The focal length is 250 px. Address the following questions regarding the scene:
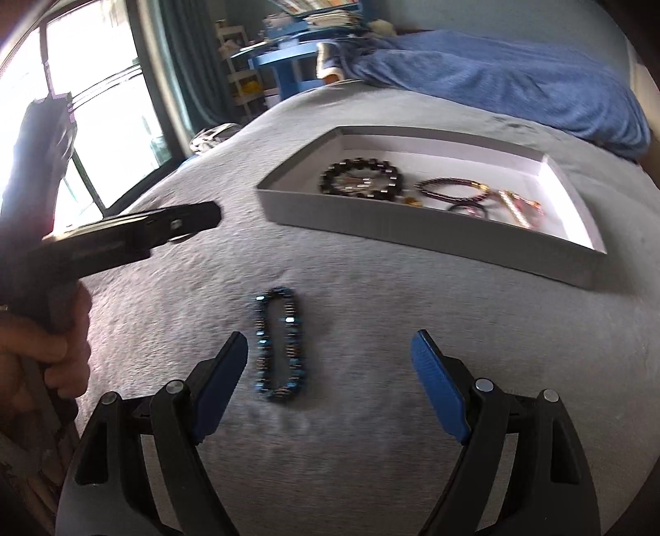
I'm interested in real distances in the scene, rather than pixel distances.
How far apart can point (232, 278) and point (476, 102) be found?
923 millimetres

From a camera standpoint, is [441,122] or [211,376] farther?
[441,122]

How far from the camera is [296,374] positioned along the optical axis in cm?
12.6

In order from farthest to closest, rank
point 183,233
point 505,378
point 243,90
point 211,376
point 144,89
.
point 243,90 > point 144,89 > point 183,233 > point 505,378 > point 211,376

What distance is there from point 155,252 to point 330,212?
198 millimetres

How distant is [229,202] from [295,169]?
0.091 meters

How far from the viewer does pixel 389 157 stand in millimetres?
291

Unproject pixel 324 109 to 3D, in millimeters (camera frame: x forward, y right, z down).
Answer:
(558, -6, -416)

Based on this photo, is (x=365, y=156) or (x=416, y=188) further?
(x=365, y=156)

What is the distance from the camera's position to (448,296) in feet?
0.474

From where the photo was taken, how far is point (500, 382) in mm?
101

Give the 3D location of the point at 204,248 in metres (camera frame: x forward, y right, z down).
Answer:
(0.223, -0.117, -0.022)

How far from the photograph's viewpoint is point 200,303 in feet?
0.571

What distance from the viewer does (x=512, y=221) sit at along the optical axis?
7.00 inches

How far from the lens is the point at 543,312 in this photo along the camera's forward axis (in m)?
0.119

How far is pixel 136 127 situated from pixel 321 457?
220.7 cm

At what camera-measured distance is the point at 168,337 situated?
0.153 metres
